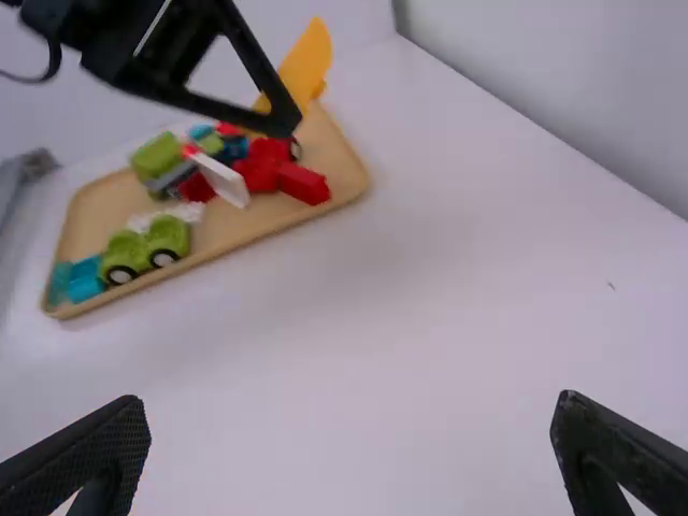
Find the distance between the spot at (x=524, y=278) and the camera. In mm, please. Its depth is about 334 millimeters.
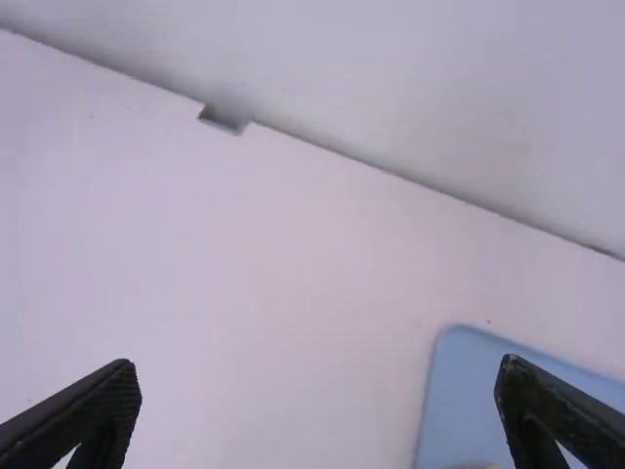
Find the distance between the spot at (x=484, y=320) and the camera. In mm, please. Its depth is about 459 millimeters.
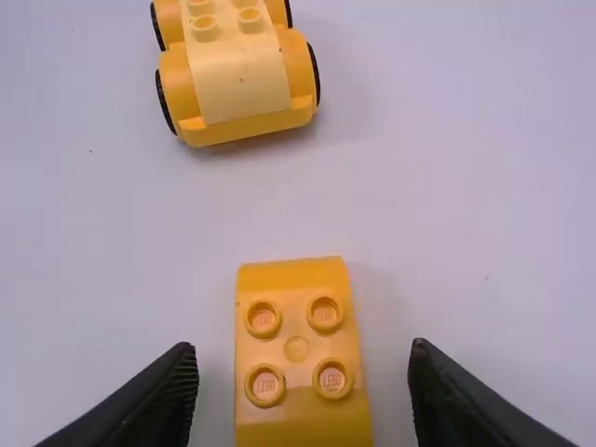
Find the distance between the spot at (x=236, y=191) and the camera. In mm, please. Its depth is about 142 millimeters.
